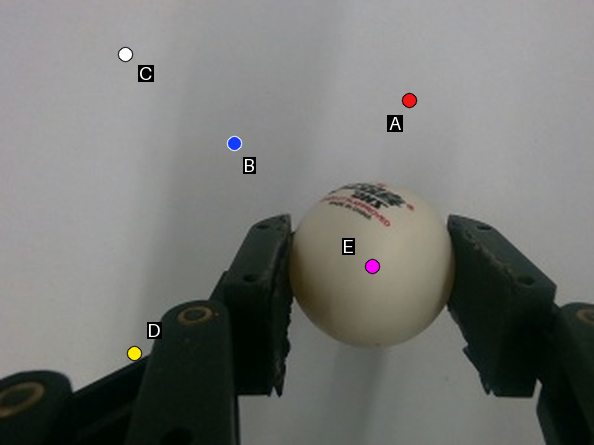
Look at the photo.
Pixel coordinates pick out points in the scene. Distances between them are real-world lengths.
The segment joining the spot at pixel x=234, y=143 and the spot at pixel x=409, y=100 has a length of 2.7 inches.
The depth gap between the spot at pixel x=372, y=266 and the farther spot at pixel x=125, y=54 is 4.1 inches.
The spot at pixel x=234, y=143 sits 6.4 inches from the camera.
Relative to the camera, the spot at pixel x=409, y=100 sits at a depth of 5.7 inches.
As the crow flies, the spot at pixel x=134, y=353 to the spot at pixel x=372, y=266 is 5.5 inches.
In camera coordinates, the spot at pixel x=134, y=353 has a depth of 6.8 inches.
